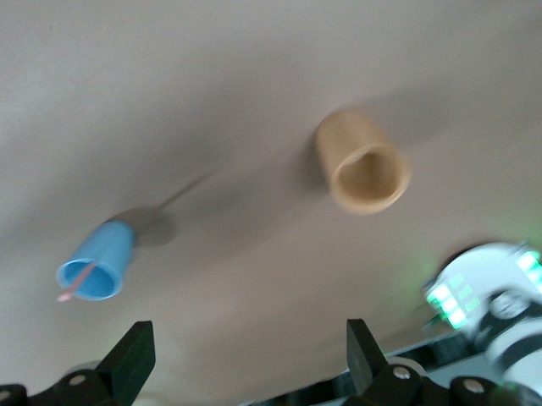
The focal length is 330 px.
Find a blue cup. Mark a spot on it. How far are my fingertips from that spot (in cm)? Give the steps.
Where the fingertips would meet: at (251, 323), depth: about 16.4 cm
Blue cup: at (107, 247), depth: about 45.4 cm
Forward = object depth - fingertip depth = 45.4 - 16.4 = 29.0 cm
Right of the fingertips: about -21.9 cm
Down from the fingertips: about 0.0 cm
Straight-line distance = sqrt(forward^2 + right^2 + down^2) = sqrt(29.0^2 + (-21.9)^2 + 0.0^2) = 36.3 cm
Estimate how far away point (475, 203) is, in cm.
52.7
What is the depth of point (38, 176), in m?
0.467
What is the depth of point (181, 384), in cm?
80.4
